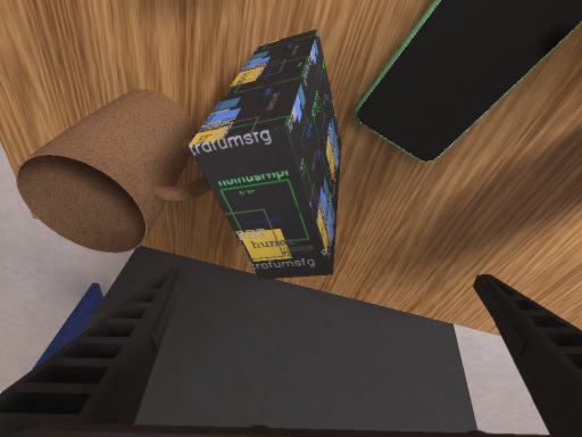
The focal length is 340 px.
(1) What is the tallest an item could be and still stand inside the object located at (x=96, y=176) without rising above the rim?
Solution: 3.9 inches
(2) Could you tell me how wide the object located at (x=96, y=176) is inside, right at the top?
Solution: 3.0 inches
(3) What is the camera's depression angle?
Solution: 47°
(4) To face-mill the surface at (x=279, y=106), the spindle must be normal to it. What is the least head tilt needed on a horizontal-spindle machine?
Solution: 0°
